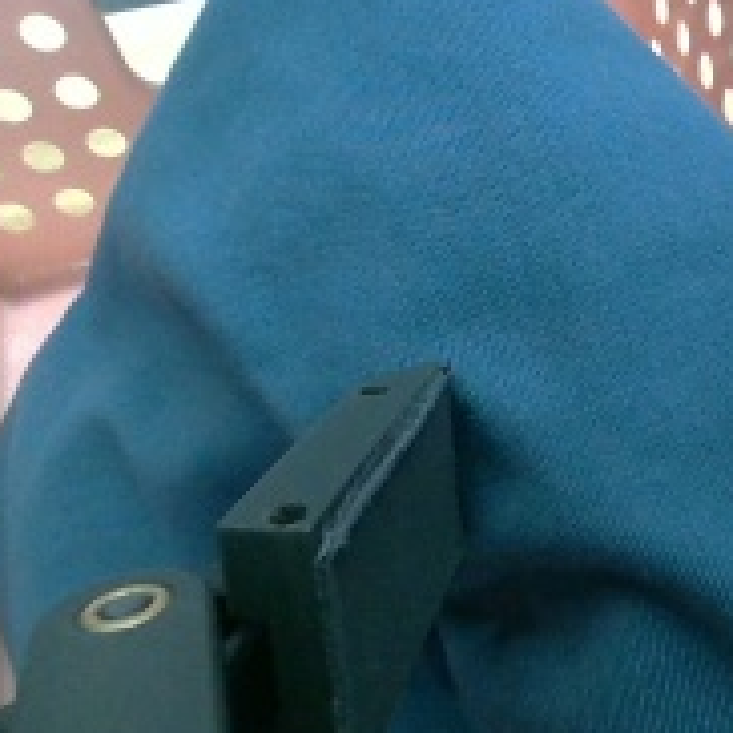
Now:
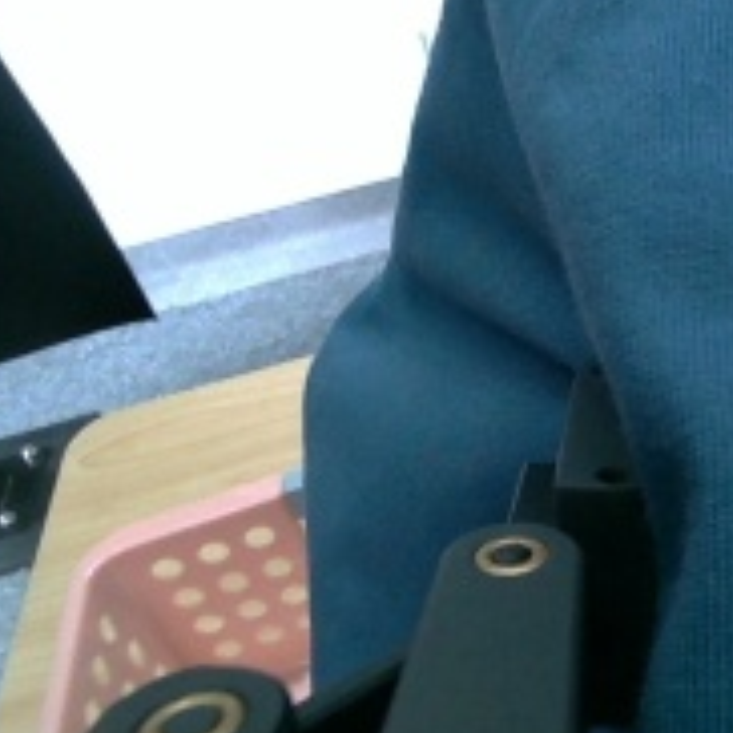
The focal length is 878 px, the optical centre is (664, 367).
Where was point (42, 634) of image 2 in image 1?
out of view
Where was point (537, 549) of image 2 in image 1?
on the gripper
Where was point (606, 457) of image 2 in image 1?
on the gripper
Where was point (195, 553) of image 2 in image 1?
out of view
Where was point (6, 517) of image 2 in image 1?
out of view
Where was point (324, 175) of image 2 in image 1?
out of view
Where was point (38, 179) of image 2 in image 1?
out of view
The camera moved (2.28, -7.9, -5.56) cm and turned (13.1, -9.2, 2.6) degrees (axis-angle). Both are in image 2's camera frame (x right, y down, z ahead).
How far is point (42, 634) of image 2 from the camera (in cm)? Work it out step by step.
Same point in image 1: out of view, so can't triangulate
Estimated depth ≈ 35.8 cm
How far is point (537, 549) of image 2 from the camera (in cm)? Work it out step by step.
Same point in image 1: it moves with the camera, so can't triangulate
Estimated depth ≈ 7.5 cm
